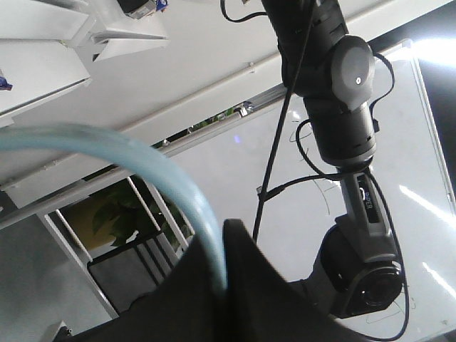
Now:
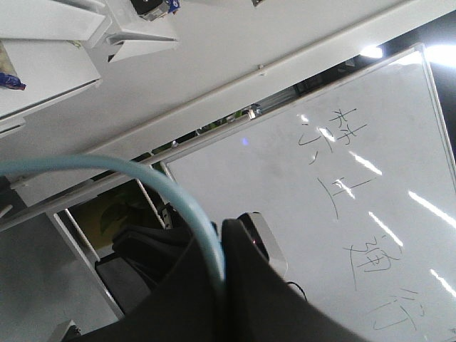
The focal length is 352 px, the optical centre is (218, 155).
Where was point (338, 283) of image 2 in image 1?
hidden
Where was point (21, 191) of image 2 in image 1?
[11, 192]
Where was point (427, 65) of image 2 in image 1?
[415, 61]
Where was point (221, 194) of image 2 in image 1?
[213, 192]
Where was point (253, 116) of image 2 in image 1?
[245, 113]
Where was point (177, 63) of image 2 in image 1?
[166, 62]
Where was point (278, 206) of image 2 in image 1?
[270, 203]
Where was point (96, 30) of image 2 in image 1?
[81, 29]
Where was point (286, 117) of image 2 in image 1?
[277, 114]
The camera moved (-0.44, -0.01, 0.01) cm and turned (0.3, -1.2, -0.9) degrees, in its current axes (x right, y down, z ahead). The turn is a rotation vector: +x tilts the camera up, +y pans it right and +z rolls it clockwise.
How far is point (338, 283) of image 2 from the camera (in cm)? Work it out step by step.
Same point in image 1: hidden, so can't triangulate
Depth ≈ 122.9 cm
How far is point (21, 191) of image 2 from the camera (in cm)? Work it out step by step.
Same point in image 1: (11, 192)
Lens distortion: small
Corrected for the turn = (11, 192) rotated by (-0.3, 1.2, 0.9) degrees = (20, 190)
Disparity in x = 20 - 21 = -1 px, too small to triangulate
Depth ≈ 144.8 cm
